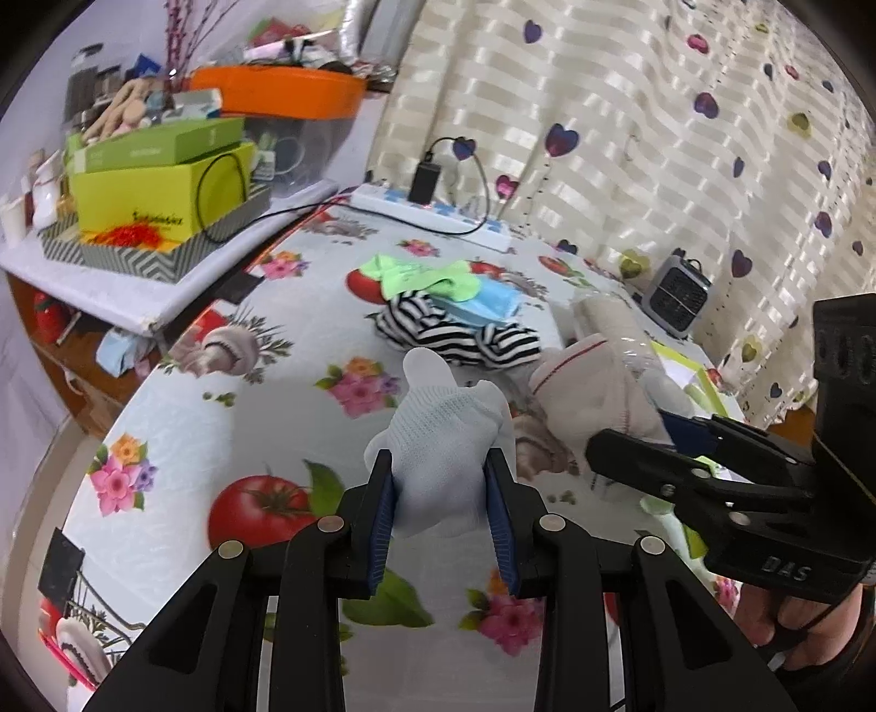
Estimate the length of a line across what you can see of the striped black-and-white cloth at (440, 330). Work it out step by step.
True size ≈ 12.8 cm
Endpoints: (382, 310), (531, 361)
Size in pixels = √((531 − 382)² + (361 − 310)²) = 157 px
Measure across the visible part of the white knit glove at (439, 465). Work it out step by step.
True size ≈ 5.8 cm
Endpoints: (409, 536), (473, 386)
Size in pixels = √((473 − 409)² + (536 − 386)²) = 163 px
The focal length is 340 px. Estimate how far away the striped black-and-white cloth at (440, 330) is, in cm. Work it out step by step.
Distance = focal length × true size ÷ size in pixels = 340 × 12.8 ÷ 157 = 27.7 cm
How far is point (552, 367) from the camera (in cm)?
14.7
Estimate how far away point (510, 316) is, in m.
0.316
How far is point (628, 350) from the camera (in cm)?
27.7
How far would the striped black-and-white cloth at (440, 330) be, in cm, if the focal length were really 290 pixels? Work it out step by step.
Distance = focal length × true size ÷ size in pixels = 290 × 12.8 ÷ 157 = 23.6 cm
